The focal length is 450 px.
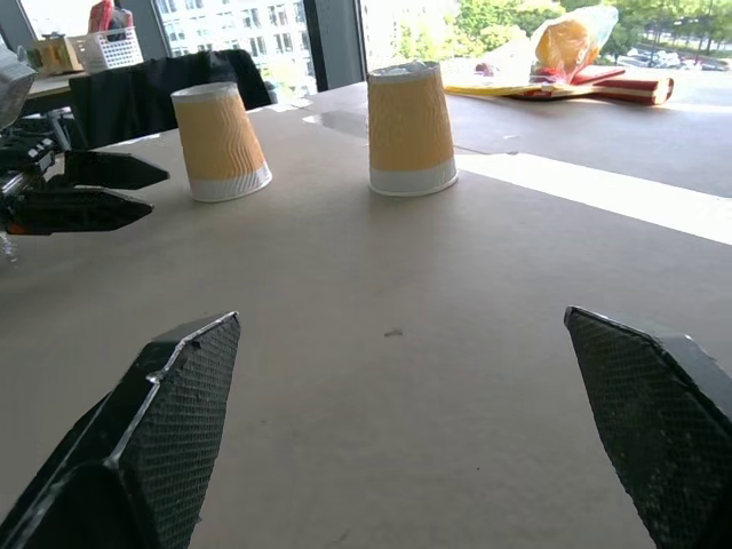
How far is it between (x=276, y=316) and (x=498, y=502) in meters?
0.14

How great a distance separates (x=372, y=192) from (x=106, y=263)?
0.20 m

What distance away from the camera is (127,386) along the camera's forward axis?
0.222 feet

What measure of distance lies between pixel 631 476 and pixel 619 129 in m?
0.42

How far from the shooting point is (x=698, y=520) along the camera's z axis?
0.204 feet

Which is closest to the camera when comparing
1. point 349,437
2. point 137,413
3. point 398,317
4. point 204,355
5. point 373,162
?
point 137,413

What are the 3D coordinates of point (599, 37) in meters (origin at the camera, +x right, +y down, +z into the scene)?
(0.290, -0.298, 0.543)

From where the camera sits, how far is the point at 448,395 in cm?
18.0

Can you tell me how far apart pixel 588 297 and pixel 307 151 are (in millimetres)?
357

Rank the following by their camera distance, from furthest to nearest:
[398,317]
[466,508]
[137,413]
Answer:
[398,317] > [466,508] > [137,413]

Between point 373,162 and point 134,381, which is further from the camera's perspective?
point 373,162

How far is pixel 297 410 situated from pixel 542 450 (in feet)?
0.30

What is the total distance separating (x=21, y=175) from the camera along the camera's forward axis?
298 mm

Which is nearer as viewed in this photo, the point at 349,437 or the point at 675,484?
the point at 675,484

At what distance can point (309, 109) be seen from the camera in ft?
2.24

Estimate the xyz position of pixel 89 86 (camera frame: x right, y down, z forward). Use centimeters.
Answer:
(-63.2, -45.5, 103.6)

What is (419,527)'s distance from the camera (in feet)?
0.45

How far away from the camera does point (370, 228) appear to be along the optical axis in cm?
31.5

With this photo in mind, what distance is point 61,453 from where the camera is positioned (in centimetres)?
5.9

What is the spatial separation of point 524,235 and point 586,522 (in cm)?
18.0

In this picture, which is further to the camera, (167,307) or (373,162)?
(373,162)

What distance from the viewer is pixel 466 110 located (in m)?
0.56

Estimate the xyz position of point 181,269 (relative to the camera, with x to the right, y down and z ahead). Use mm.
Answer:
(-118, -8, 296)
